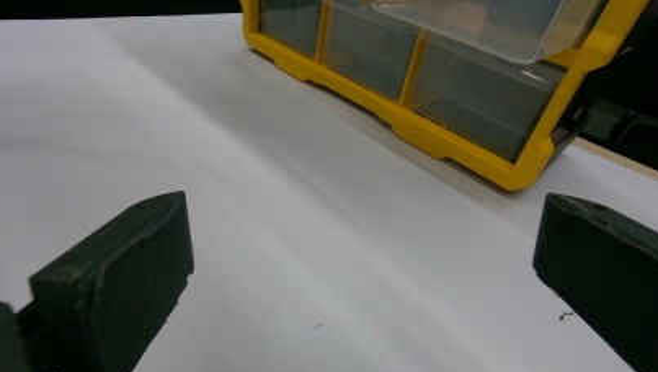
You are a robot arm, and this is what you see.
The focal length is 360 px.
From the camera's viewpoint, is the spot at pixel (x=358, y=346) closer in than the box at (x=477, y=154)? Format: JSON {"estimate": true}
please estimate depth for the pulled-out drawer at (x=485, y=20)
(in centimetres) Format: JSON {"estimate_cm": 21}
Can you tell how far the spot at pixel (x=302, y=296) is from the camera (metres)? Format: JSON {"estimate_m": 0.19}
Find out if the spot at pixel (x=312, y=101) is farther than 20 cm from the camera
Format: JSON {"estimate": true}
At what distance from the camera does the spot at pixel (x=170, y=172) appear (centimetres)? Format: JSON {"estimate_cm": 26}
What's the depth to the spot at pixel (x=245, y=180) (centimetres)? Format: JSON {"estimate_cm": 26}
